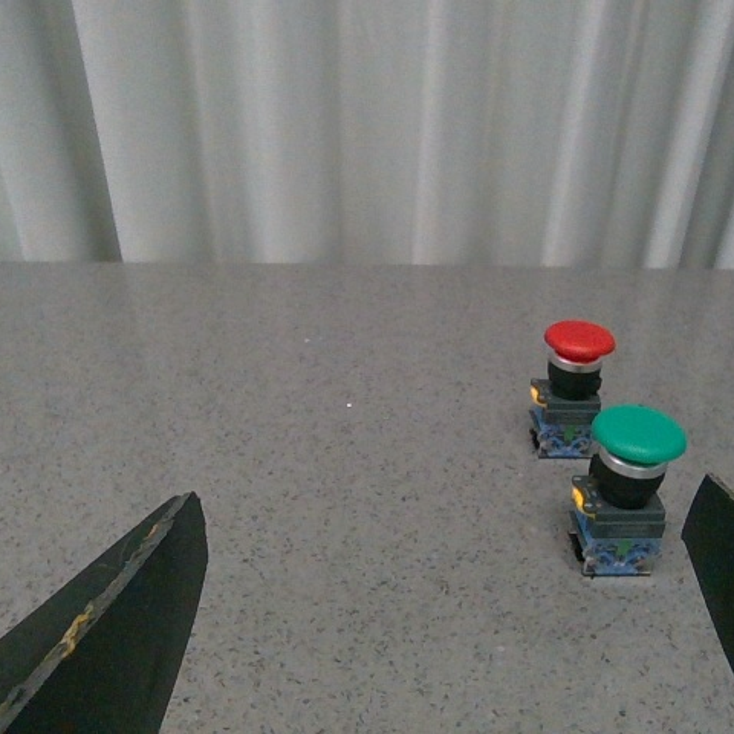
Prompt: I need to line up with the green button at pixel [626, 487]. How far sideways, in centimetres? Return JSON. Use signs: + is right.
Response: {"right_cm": 9.8}

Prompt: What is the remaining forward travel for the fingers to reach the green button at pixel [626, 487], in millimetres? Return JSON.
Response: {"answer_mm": 128}

